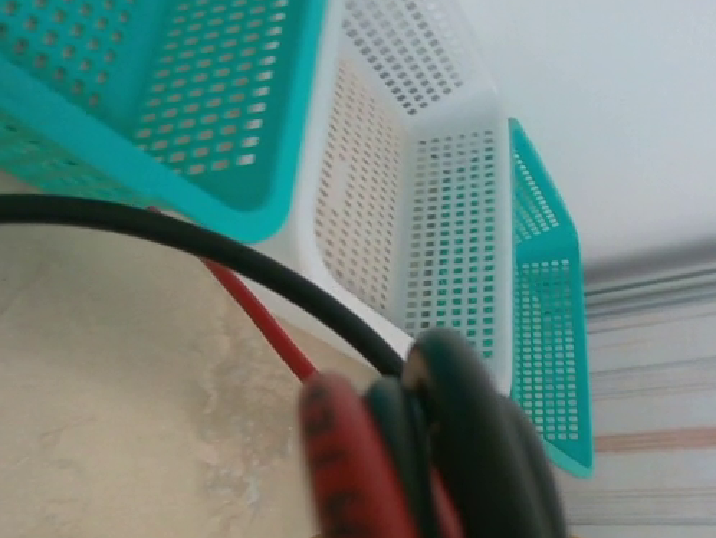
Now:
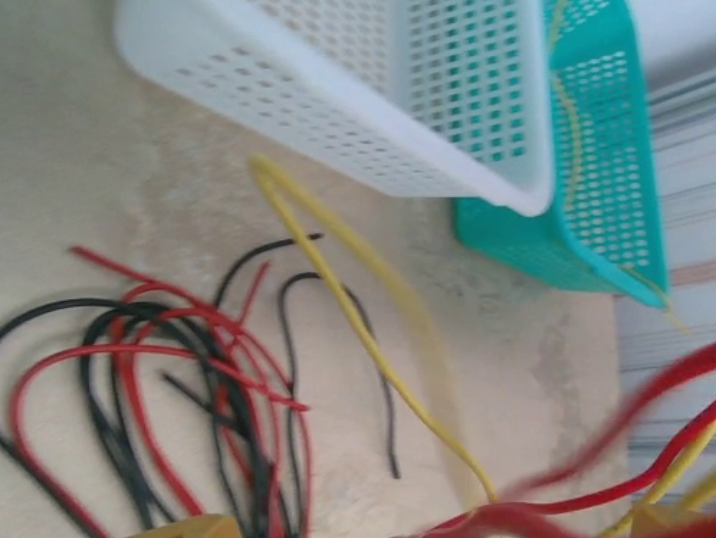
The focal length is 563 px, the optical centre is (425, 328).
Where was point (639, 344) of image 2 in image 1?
[565, 501]
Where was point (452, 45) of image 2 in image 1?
[443, 261]
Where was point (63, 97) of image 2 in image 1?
[177, 303]
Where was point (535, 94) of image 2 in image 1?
[504, 312]
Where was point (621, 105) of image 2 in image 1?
[564, 303]
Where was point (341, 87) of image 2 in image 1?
[386, 333]
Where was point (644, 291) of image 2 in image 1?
[570, 461]
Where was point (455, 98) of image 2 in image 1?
[441, 303]
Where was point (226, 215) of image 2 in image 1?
[267, 389]
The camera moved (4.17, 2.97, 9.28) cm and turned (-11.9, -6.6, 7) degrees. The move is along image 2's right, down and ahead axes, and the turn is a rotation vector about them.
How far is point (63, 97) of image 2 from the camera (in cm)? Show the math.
Same point in image 1: (177, 303)
Lens distortion: small
Without the rotation = (177, 303) rotated by (11.9, 6.6, -7) degrees = (238, 213)
Parallax in x = 238 − 63 = 175 px
Pixels from centre = 238 − 425 = -187 px
Depth = (focal length × move right − pixels from centre × move ahead) / parallax = (563 × 4.17 − (-187) × 9.28) / 175 = (2347.71 − (-1735.36)) / 175 = 4083.07 / 175 = 23.3 cm
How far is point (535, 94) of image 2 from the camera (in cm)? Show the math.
Same point in image 1: (504, 312)
Lens distortion: small
Without the rotation = (504, 312) rotated by (11.9, 6.6, -7) degrees = (565, 177)
Parallax in y = 177 − 94 = 83 px
Pixels from centre = 177 − 328 = -151 px
Depth = (focal length × move down − pixels from centre × move ahead) / parallax = (563 × 2.97 − (-151) × 9.28) / 83 = (1672.11 − (-1401.28)) / 83 = 3073.39 / 83 = 37.0 cm
